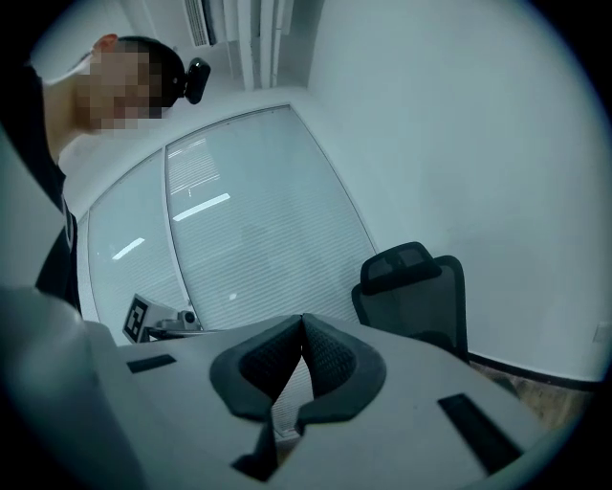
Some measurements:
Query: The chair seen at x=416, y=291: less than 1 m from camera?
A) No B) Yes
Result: B
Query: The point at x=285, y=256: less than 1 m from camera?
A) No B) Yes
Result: B
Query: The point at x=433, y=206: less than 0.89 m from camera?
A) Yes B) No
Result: A
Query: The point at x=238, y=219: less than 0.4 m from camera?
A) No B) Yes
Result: A
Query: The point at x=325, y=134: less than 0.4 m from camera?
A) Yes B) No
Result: B
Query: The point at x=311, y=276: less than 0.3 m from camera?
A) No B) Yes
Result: A
